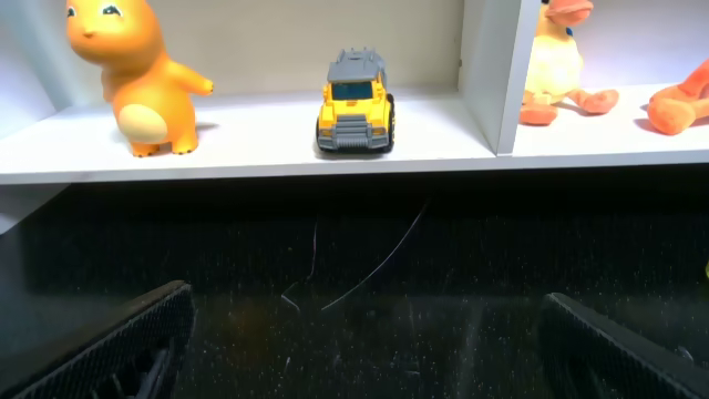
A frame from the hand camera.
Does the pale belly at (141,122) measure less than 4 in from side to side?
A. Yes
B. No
A. Yes
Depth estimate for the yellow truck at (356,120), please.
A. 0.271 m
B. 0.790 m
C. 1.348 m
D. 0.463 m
A. 0.271 m
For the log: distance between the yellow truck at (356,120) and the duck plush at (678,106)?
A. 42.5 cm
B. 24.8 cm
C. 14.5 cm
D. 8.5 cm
B. 24.8 cm
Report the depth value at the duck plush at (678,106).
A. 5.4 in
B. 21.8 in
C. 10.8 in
C. 10.8 in
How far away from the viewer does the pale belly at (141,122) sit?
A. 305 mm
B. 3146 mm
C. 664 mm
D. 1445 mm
A. 305 mm
